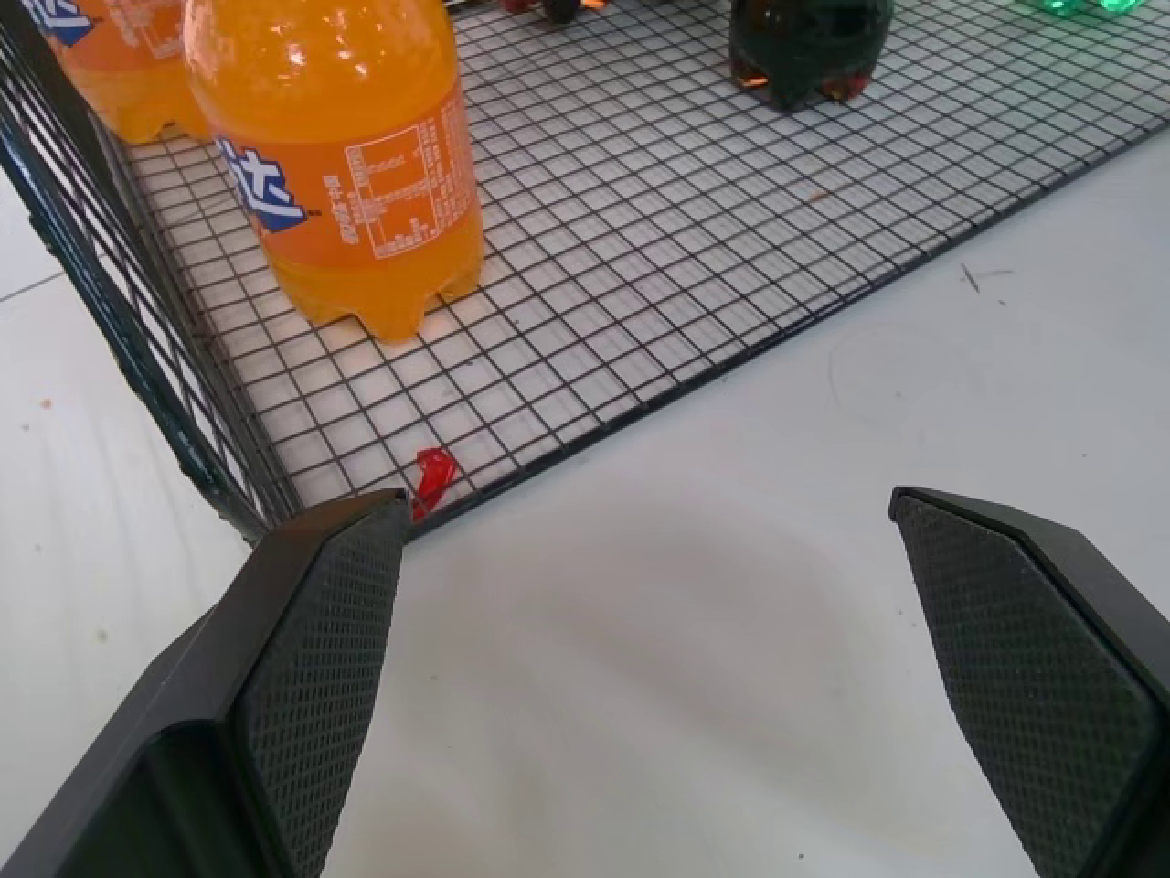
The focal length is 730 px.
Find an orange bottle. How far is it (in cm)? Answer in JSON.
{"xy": [331, 99], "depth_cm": 15.9}
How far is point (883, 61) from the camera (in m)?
0.309
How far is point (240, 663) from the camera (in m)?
0.063
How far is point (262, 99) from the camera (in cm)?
15.7
